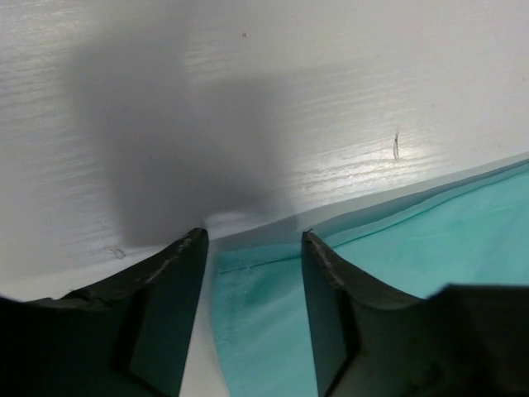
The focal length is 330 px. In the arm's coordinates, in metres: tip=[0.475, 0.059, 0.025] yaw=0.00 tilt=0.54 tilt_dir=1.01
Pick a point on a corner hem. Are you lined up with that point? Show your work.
Corner hem: pixel (248, 273)
Where the gripper would land: (246, 229)
Offset right in the picture ≈ 0.001 m
Offset up in the picture ≈ -0.026 m
Picture right, in the arm's axes = (cos(yaw), sin(yaw)) = (cos(0.00), sin(0.00)) = (1.000, 0.000)
Picture up, in the arm's axes = (-sin(yaw), cos(yaw)) = (0.000, 1.000)
Move = offset right · picture right + offset up · picture up = 0.001 · (1.000, 0.000) + (-0.026) · (0.000, 1.000) = (0.001, -0.026) m
Goal = tip + move = (0.475, 0.059) + (0.001, -0.026) = (0.476, 0.033) m
Length of the move = √(0.001² + (-0.026)²) = 0.026 m
Lined up (within 0.02 m)? 0.026 ≥ 0.02, so no
